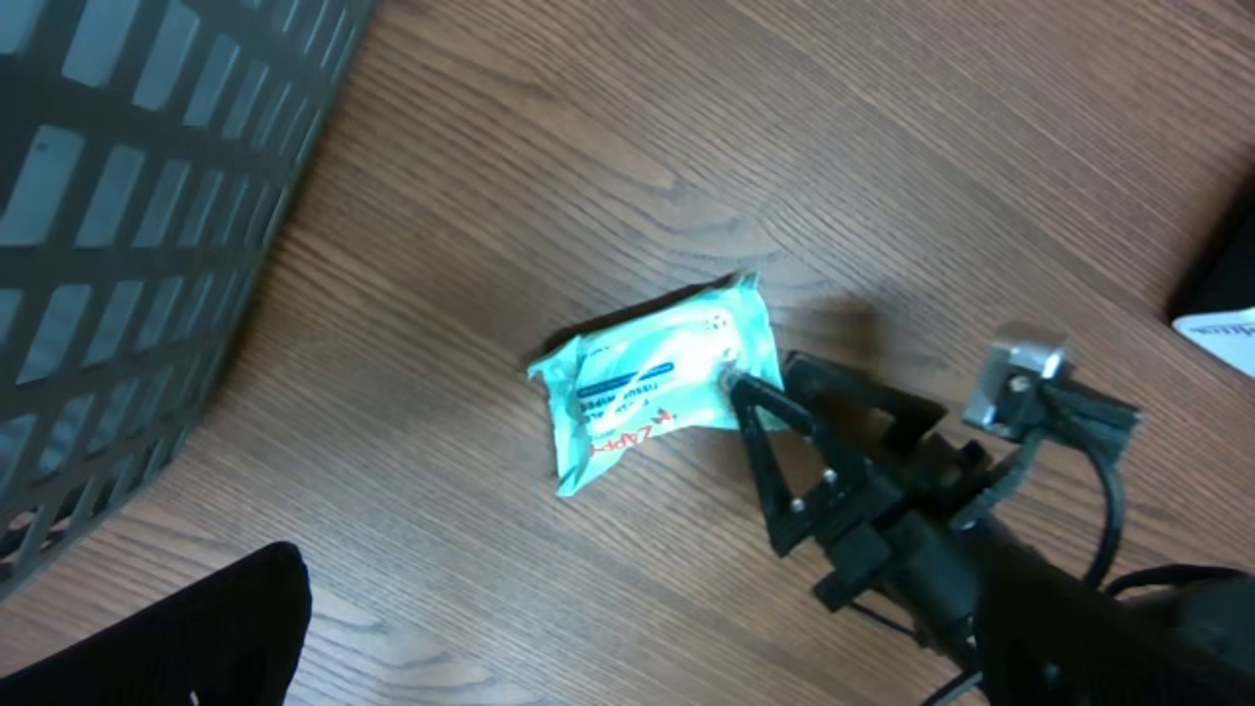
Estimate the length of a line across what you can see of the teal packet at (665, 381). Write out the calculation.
Real size ≈ 12.1 cm
Opposite edges: (553, 423), (773, 341)
Apparent size = √((773 − 553)² + (423 − 341)²) = 235 px
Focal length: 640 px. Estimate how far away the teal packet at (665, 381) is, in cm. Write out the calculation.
Distance from the camera = focal length × real size / apparent size = 640 × 12.1 / 235 = 33.0 cm
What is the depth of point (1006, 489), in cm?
23.5
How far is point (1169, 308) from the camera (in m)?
0.371
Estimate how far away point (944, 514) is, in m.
0.247
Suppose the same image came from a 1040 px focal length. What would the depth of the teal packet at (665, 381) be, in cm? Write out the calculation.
Distance from the camera = focal length × real size / apparent size = 1040 × 12.1 / 235 = 53.5 cm
